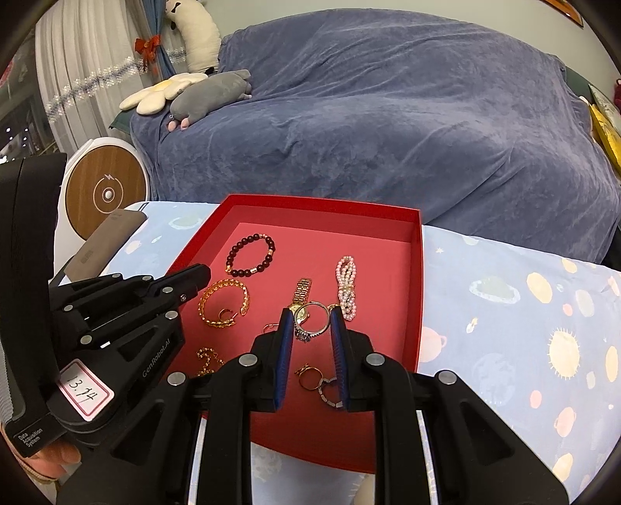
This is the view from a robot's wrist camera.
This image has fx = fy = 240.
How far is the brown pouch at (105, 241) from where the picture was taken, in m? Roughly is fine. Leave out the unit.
0.34
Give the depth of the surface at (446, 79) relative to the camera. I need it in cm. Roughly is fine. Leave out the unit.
66
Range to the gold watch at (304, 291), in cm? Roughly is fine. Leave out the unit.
23
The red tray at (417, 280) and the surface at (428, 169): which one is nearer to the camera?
red tray at (417, 280)
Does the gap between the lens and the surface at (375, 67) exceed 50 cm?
Yes
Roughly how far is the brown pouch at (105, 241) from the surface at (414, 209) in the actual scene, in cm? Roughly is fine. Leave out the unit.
53
